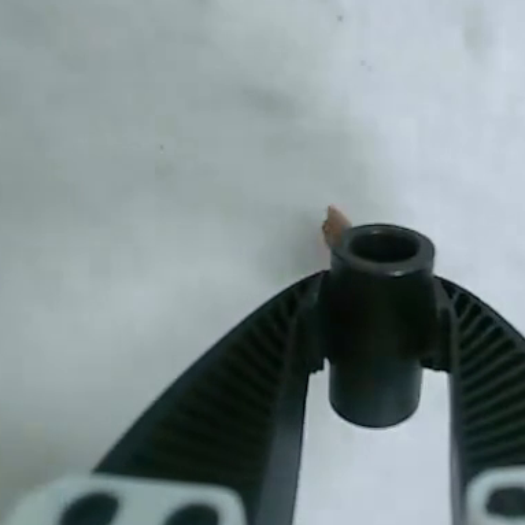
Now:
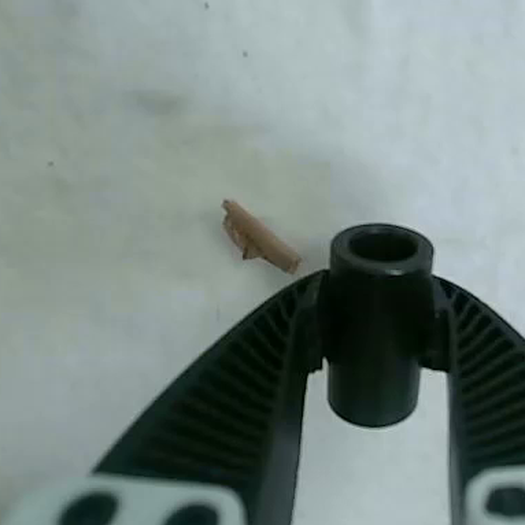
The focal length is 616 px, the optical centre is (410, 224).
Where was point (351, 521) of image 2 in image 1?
[386, 518]
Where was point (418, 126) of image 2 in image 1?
[516, 155]
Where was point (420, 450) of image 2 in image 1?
hidden
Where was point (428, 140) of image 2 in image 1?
[523, 170]
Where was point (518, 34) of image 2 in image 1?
out of view
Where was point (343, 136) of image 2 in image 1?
[442, 155]
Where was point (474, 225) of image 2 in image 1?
out of view
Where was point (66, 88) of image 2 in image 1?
[179, 71]
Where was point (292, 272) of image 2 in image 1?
hidden
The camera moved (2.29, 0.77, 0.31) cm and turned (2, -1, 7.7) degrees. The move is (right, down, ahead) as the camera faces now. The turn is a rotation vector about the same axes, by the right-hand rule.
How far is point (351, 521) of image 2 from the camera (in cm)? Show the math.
Same point in image 1: (386, 518)
Lens distortion: small
Without the rotation = (386, 518) rotated by (-2, 1, -7.7) degrees = (438, 545)
Disparity in x = 438 - 351 = 87 px
Pixels from centre = 438 - 410 = 28 px
Depth = (focal length * move right - pixels from centre * move ahead) / disparity = (616 * 2.29 - 28 * 0.31) / 87 = (1410.64 - 8.68) / 87 = 1401.96 / 87 = 16.1 cm
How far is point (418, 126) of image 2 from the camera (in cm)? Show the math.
Same point in image 1: (516, 155)
Lens distortion: small
Without the rotation = (516, 155) rotated by (-2, 1, -7.7) degrees = (518, 162)
Disparity in x = 518 - 418 = 100 px
Pixels from centre = 518 - 410 = 108 px
Depth = (focal length * move right - pixels from centre * move ahead) / disparity = (616 * 2.29 - 108 * 0.31) / 100 = (1410.64 - 33.48) / 100 = 1377.16 / 100 = 13.8 cm
